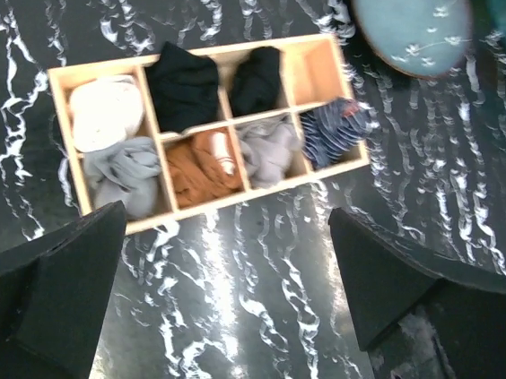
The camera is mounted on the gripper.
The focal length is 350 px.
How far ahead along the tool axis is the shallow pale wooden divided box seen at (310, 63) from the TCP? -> It's 11.7 inches.
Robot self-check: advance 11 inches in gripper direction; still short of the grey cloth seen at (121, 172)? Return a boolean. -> false
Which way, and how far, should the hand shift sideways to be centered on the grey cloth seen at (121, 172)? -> From here, 4.0 inches to the left.
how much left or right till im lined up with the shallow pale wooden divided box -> About 3.8 inches to the right.
